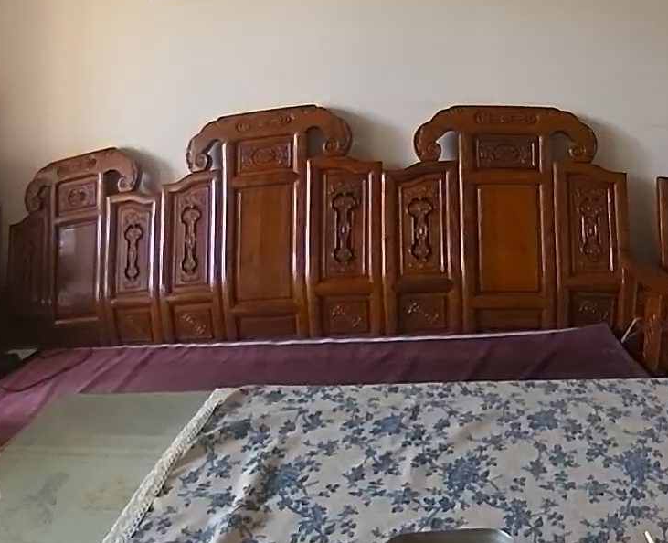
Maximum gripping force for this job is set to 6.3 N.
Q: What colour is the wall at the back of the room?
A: Cream or off-white
Q: What's farther from the viewpoint: the spot at (x=178, y=47) or the blue floral tablecloth at pixel (x=477, y=468)?
A: The spot at (x=178, y=47)
Q: How far away does the spot at (x=52, y=155) sit from the point where this was shot? Measure in centimeters.
A: About 187 centimetres
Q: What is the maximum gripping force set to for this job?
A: 6.3 N
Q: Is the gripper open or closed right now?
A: The gripper can't be clearly seen in this photo, so there's no telling whether it is open or closed.
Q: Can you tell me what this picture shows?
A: It shows a carved wooden seat back against a pale wall, with a purple cover in front of it and a blue and white floral cloth over a table in the foreground.
